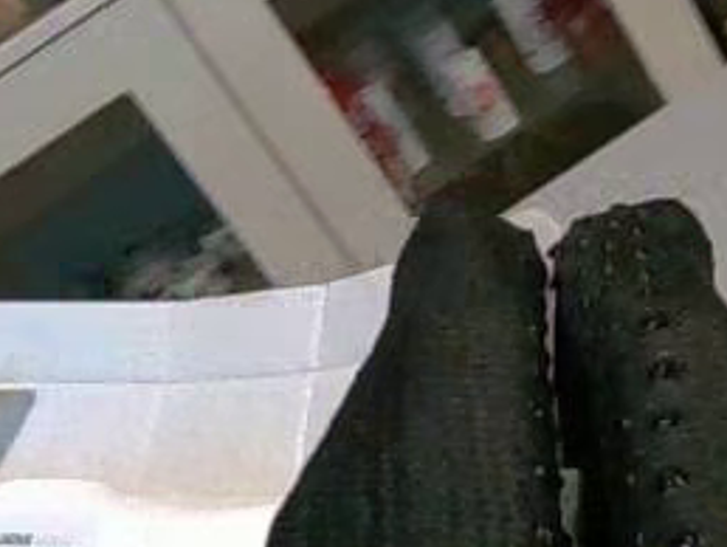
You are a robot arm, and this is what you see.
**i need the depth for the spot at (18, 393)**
Seen from the camera, the spot at (18, 393) lies at a depth of 6.4 inches.

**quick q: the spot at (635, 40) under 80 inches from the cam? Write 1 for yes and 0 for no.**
1

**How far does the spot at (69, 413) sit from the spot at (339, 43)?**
Straight-line distance, the spot at (339, 43) to the spot at (69, 413): 30.9 inches.

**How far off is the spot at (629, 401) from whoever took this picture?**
The camera sees the spot at (629, 401) at a depth of 2.8 inches.

